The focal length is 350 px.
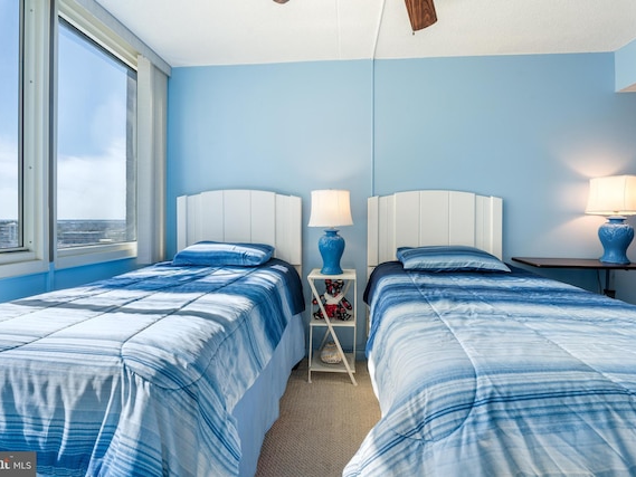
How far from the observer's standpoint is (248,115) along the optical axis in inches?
114

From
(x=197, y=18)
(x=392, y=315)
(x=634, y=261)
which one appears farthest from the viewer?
(x=634, y=261)

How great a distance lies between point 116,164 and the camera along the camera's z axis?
270 centimetres

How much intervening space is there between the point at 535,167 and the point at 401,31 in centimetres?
145

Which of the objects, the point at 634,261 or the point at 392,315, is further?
the point at 634,261

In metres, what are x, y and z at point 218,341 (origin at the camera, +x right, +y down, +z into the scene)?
(-0.32, 0.33, 1.14)

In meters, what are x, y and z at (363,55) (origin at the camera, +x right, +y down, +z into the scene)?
(0.36, -1.43, 2.74)

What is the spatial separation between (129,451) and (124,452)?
11 mm

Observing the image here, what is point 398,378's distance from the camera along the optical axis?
102cm

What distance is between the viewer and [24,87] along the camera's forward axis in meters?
1.93

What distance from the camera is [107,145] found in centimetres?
259

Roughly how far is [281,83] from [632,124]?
2.73 m

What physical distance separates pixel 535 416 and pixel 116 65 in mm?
3260

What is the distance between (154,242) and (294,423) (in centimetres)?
179

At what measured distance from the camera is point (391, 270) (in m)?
2.31

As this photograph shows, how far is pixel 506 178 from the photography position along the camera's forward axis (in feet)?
9.04

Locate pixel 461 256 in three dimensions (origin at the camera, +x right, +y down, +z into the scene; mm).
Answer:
(925, 115, 2278)

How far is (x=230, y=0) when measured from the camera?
6.85ft

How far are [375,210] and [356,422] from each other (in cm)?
151

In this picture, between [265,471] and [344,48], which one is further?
[344,48]

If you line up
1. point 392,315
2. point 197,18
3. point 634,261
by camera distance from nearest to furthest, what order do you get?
point 392,315
point 197,18
point 634,261

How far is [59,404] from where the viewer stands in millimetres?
889
